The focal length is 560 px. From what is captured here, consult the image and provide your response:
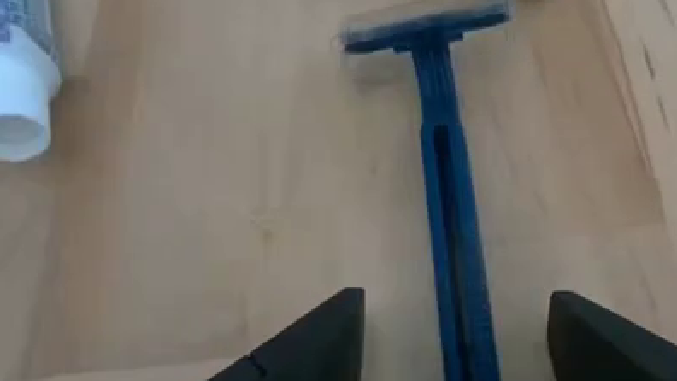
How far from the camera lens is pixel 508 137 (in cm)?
13.1

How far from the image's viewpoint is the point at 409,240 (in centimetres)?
12.2

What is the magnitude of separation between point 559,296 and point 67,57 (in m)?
0.142

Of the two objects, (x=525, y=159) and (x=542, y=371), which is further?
(x=525, y=159)

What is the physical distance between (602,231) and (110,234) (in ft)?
0.363

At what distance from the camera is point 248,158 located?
0.454 ft

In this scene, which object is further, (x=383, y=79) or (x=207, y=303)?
(x=383, y=79)

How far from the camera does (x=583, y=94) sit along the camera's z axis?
0.440 ft

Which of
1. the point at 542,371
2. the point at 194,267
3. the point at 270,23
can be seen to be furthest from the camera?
the point at 270,23

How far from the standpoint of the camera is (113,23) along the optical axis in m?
0.167

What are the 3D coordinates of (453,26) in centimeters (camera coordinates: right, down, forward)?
(2.8, -3.9, 13.1)

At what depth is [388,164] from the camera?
132 millimetres

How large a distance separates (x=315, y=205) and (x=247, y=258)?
1.9 cm

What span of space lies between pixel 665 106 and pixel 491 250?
0.060m

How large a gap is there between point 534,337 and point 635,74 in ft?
0.248

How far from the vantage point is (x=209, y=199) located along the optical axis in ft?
0.440

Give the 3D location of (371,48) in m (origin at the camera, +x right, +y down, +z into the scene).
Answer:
(0.009, -0.034, 0.136)

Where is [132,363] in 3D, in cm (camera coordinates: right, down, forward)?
(-4.1, 3.5, 11.7)

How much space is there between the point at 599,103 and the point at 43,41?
0.456ft

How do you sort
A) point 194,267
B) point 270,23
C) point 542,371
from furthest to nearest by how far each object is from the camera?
point 270,23, point 194,267, point 542,371

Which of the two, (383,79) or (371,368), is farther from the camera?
(383,79)

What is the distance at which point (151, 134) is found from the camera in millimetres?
146

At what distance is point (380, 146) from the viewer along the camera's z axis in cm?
13.5
